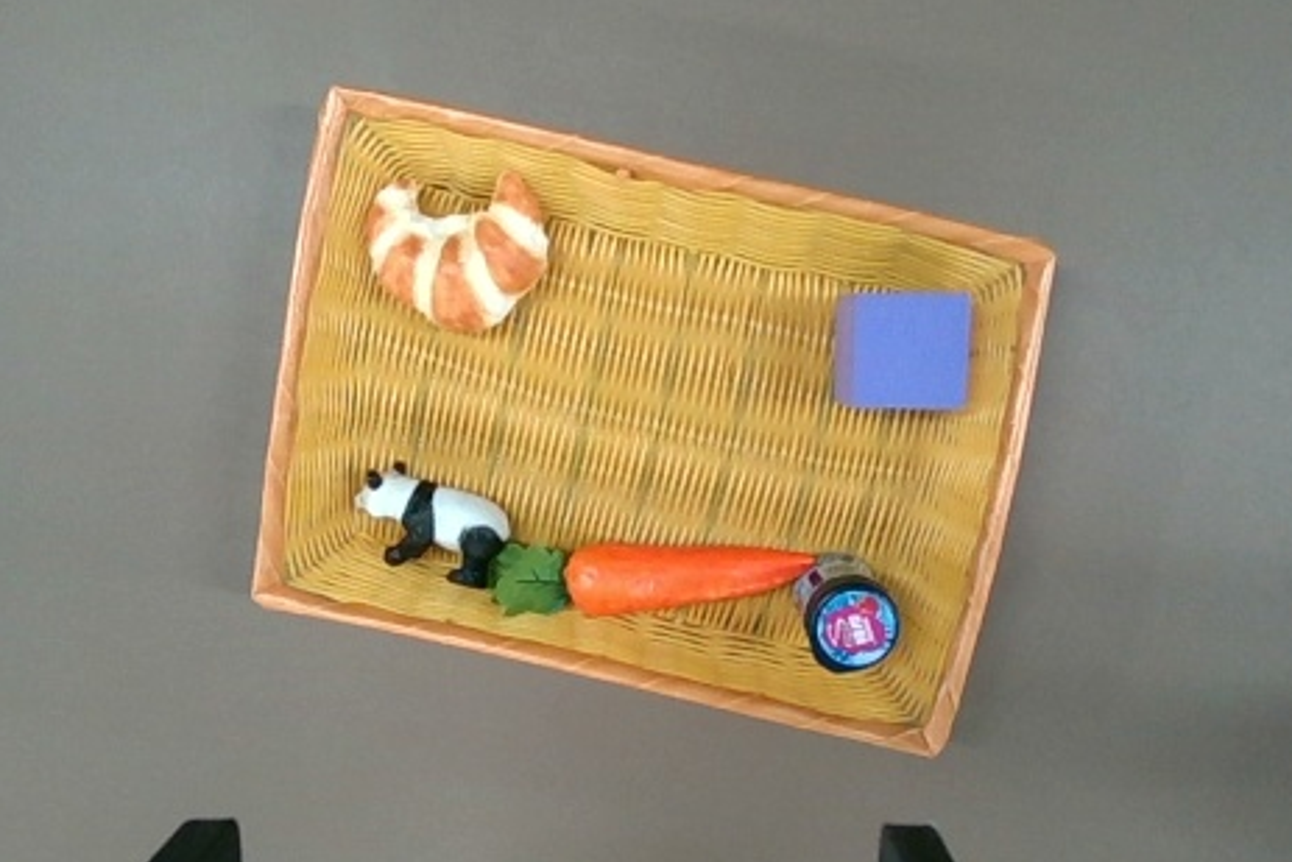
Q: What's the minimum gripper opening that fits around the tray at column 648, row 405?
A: About 28 cm
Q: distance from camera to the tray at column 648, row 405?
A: About 64 cm
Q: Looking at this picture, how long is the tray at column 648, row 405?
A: About 40 cm
